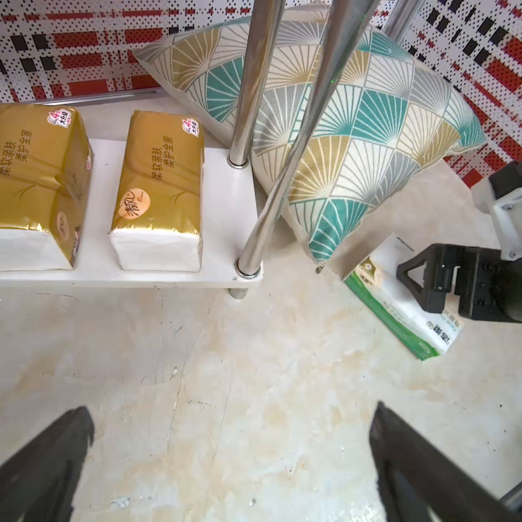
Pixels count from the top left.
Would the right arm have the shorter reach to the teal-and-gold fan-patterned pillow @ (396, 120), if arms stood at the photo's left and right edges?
yes

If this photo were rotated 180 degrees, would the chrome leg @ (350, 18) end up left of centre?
yes

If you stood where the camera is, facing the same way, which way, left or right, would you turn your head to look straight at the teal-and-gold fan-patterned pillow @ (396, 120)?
right

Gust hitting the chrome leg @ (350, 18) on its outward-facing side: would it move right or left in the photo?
left

